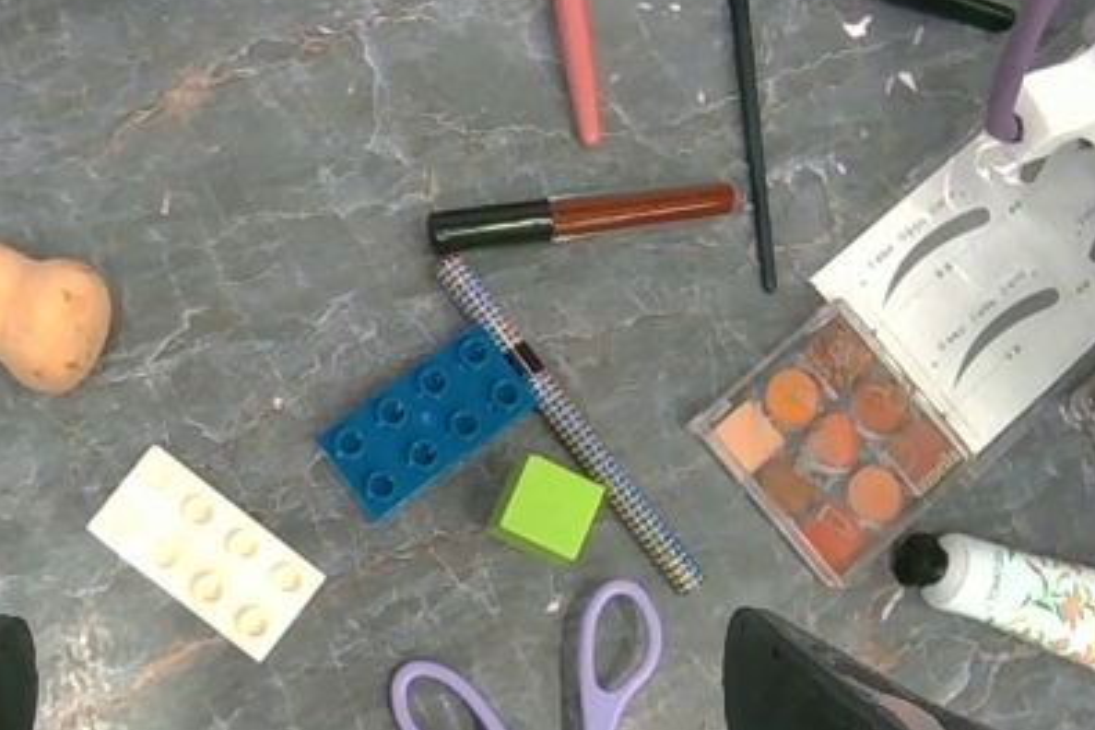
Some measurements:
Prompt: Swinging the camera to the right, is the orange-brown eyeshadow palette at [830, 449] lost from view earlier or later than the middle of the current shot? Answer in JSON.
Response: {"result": "later"}

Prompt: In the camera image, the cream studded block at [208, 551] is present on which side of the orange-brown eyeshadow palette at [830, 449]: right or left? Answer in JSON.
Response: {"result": "left"}

